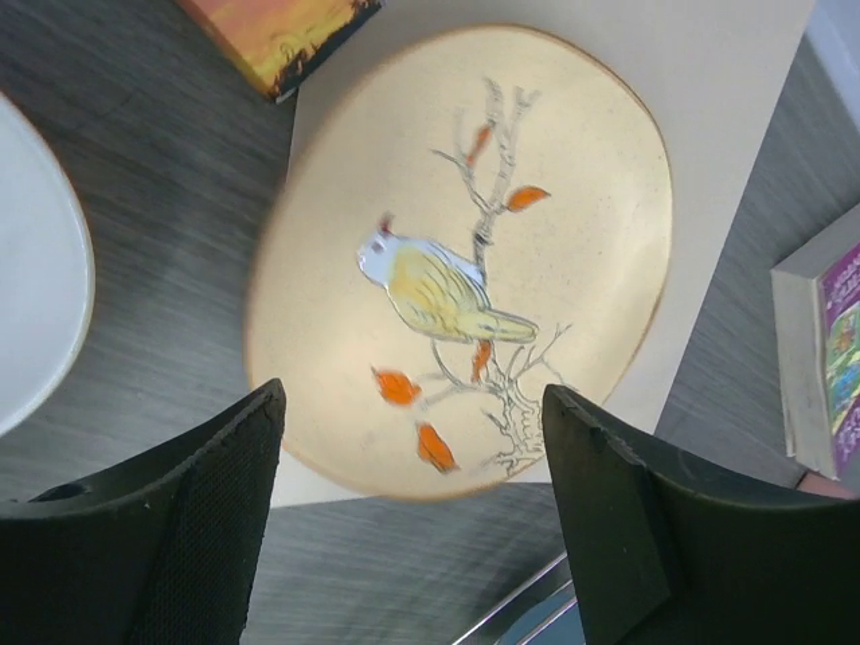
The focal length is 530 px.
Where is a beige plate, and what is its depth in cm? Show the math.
Pixel: (464, 255)
Edges: (351, 486), (572, 45)
Apparent size = √((572 - 351)² + (486 - 45)²) = 493 px
Real size ≈ 20.0 cm
Distance = focal length × real size / apparent size = 530 × 20.0 / 493 = 21.5 cm
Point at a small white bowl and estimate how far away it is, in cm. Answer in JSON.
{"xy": [46, 249], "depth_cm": 13.6}
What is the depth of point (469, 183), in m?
0.205
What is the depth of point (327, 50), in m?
0.168
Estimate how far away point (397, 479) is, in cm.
24.3
